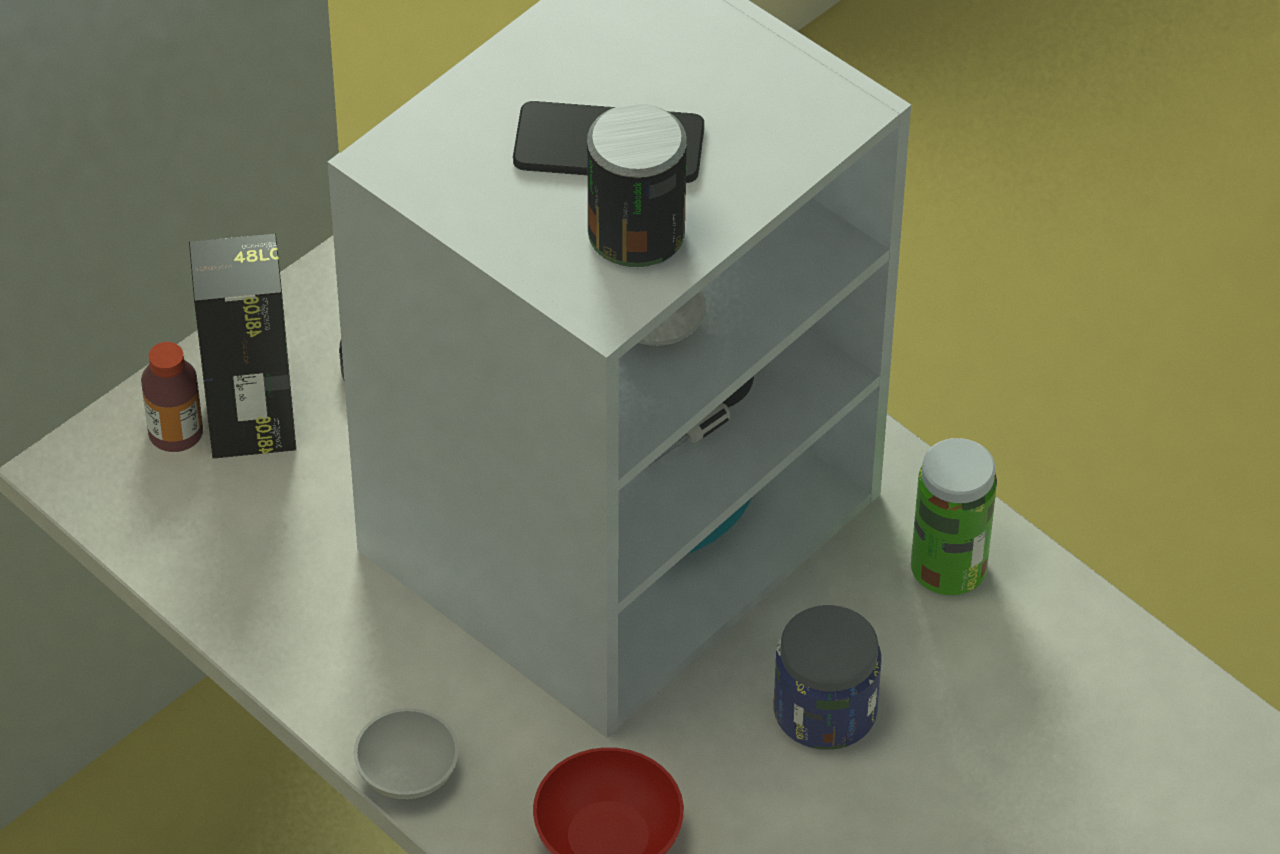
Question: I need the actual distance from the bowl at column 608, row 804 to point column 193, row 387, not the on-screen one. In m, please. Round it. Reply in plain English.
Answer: I'd say 0.5 metres.

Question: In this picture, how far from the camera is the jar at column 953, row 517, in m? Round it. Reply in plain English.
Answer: The depth is 3.5 metres.

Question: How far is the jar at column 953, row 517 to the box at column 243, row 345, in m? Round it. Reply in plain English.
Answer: Roughly 0.6 metres in a straight line.

